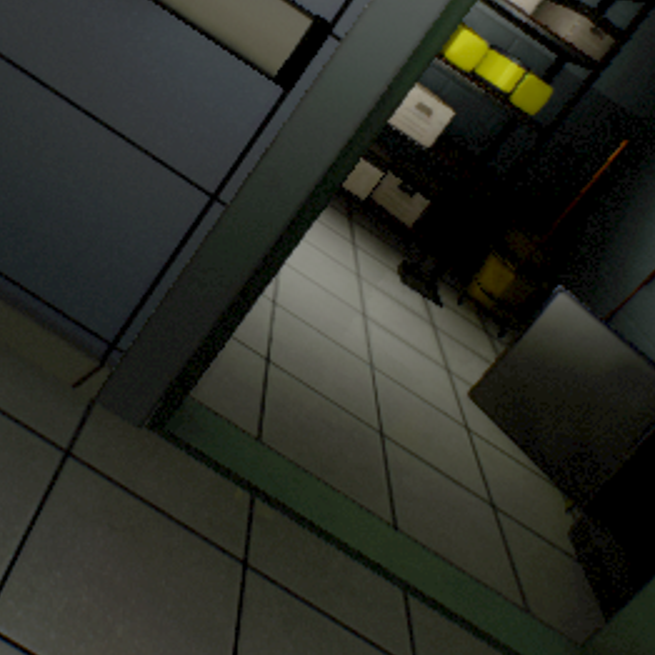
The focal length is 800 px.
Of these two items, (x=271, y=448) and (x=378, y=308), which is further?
(x=378, y=308)

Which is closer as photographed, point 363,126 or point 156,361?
point 363,126

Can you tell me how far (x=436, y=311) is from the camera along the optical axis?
4.85 meters

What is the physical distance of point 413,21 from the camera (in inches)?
68.3

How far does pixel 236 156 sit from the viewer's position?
6.20 ft

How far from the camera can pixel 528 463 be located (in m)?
3.83

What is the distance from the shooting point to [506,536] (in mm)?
3116

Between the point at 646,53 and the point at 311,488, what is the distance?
435cm

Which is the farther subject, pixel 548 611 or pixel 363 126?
pixel 548 611

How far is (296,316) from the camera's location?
345 cm

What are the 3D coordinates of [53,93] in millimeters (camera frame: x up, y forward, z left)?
(563, 1811, 664)

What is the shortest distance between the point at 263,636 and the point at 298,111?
1.16 m

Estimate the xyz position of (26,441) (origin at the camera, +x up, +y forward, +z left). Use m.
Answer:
(-0.24, 1.88, 0.69)

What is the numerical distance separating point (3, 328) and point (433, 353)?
2.54 metres

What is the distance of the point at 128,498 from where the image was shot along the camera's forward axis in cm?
197

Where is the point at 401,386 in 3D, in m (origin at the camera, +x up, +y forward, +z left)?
(-0.21, 3.59, -0.30)

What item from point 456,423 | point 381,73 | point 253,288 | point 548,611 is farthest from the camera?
point 456,423

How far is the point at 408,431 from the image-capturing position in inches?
129

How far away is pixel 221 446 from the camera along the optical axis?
2321 millimetres

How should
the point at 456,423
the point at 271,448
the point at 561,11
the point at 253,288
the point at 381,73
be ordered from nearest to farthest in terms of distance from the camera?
the point at 381,73, the point at 253,288, the point at 271,448, the point at 456,423, the point at 561,11

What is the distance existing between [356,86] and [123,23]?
0.57 meters

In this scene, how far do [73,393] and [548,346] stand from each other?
6.86 ft

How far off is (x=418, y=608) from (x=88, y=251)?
1312mm
